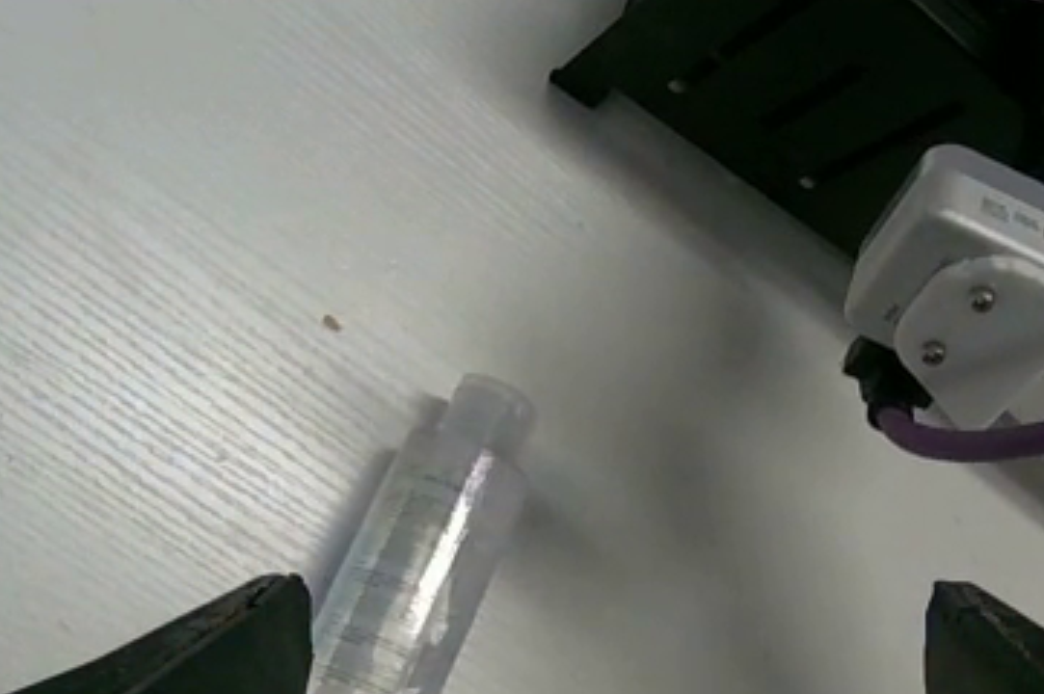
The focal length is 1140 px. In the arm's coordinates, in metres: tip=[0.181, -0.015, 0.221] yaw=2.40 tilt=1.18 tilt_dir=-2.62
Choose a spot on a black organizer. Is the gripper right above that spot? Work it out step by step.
Black organizer: pixel (785, 33)
Where the gripper would land: (196, 650)
Error right in the image ≈ 0.134 m
Error up in the image ≈ 0.189 m
Image right, in the arm's axes = (cos(yaw), sin(yaw)) = (cos(2.40), sin(2.40)) = (-0.737, 0.675)
Image up, in the arm's axes = (-sin(yaw), cos(yaw)) = (-0.675, -0.737)
Move = error right × image right + error up × image up = 0.134 × (-0.737, 0.675) + 0.189 × (-0.675, -0.737) = (-0.226, -0.049) m
Target = tip + move = (0.181, -0.015) + (-0.226, -0.049) = (-0.045, -0.064) m
Length of the move = √((-0.226)² + (-0.049)²) = 0.231 m
Lined up (within 0.02 m)? 0.231 ≥ 0.02, so no
